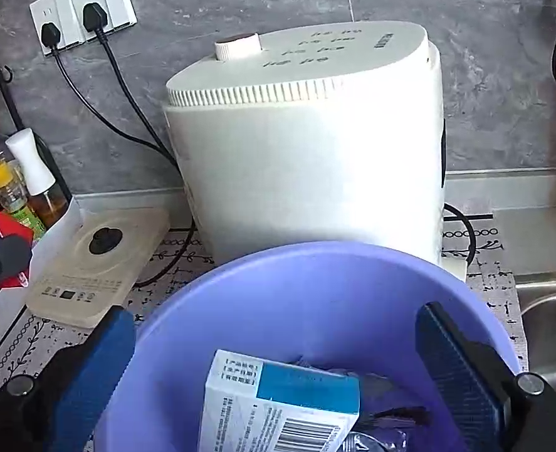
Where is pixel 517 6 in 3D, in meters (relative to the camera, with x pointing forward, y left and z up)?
(0.306, -0.261, 0.231)

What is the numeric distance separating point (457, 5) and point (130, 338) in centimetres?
41.7

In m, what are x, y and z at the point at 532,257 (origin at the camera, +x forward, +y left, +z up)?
(0.371, -0.290, -0.041)

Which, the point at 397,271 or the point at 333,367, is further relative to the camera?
the point at 333,367

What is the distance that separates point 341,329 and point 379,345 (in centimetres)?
2.8

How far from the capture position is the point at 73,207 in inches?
23.85

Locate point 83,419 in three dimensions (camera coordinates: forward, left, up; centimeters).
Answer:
(7.6, 4.7, -4.8)

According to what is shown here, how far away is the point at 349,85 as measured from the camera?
19.0 cm

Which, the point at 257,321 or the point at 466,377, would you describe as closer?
the point at 466,377

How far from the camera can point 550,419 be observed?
0.057 m

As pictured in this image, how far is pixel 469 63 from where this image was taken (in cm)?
36.3

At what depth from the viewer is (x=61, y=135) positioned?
0.552 metres

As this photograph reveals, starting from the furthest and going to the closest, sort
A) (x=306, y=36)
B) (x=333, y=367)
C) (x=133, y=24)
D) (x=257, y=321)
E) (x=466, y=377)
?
(x=133, y=24)
(x=306, y=36)
(x=333, y=367)
(x=257, y=321)
(x=466, y=377)

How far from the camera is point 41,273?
53.4cm

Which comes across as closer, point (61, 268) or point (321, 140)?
point (321, 140)

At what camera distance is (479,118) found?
1.310 feet

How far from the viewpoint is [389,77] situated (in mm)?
192

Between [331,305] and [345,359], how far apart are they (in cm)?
5.5

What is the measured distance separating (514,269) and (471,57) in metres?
0.239

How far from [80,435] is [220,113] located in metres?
0.185

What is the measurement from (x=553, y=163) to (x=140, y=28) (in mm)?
558

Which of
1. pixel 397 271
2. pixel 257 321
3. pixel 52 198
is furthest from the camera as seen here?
pixel 52 198

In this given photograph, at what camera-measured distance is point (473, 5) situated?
1.055 feet
